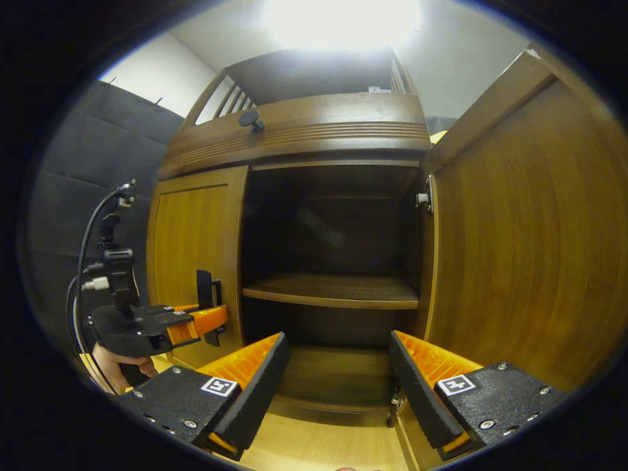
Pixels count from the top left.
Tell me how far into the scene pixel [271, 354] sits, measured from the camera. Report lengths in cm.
11.6 centimeters

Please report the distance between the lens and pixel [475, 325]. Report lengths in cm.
12.9 centimeters

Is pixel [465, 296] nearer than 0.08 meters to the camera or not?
No

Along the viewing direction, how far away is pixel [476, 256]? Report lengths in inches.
5.7 inches

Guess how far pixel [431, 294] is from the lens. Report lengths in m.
0.225 meters

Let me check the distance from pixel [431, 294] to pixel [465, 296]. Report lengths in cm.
7.1 centimeters

